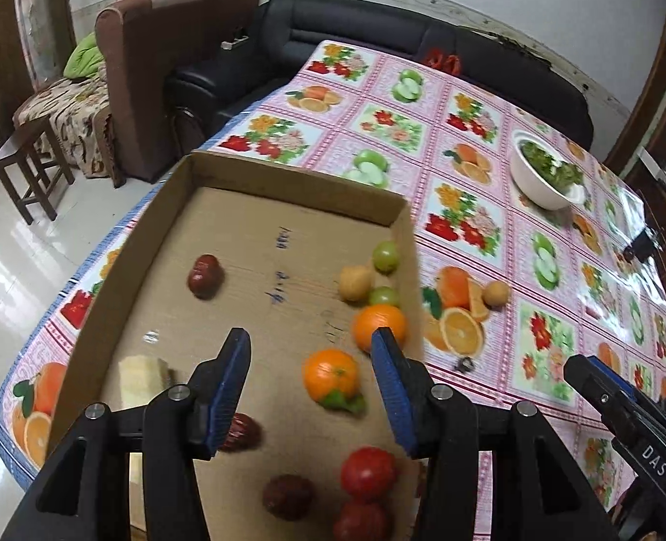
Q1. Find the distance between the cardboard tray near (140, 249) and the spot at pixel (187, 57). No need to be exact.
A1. 132 centimetres

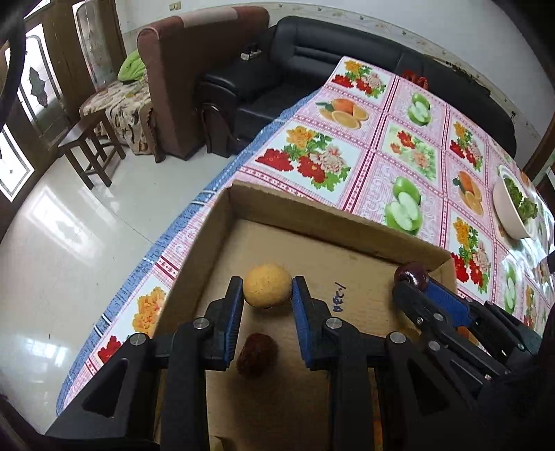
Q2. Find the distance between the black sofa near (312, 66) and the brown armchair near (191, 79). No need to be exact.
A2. 70 centimetres

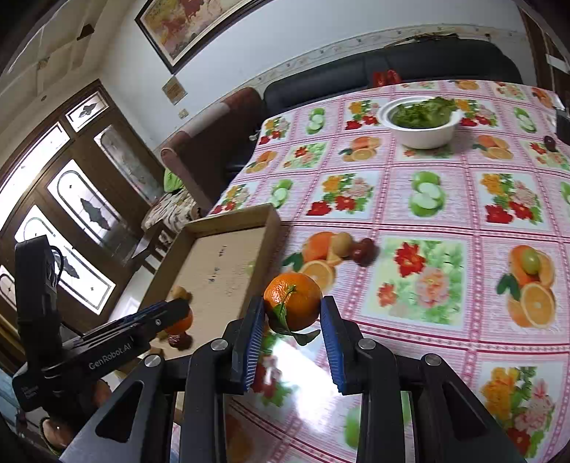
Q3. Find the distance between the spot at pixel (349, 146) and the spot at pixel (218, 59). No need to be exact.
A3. 194 centimetres

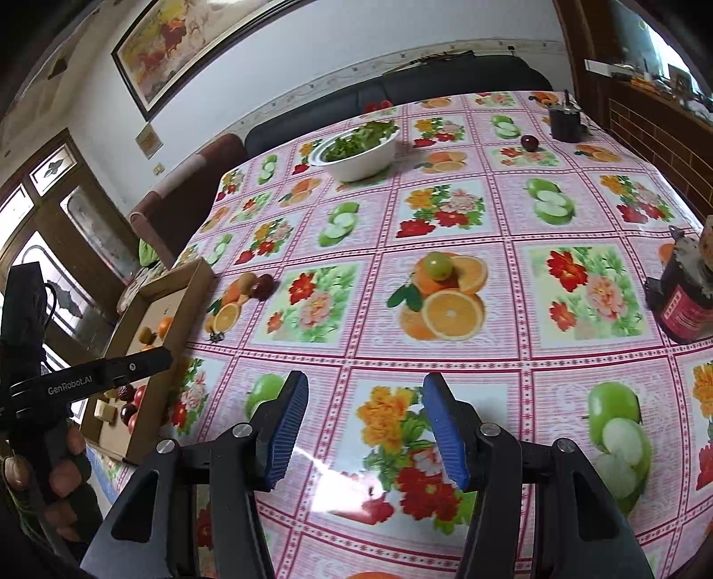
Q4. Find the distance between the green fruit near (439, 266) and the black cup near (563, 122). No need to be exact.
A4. 36 centimetres

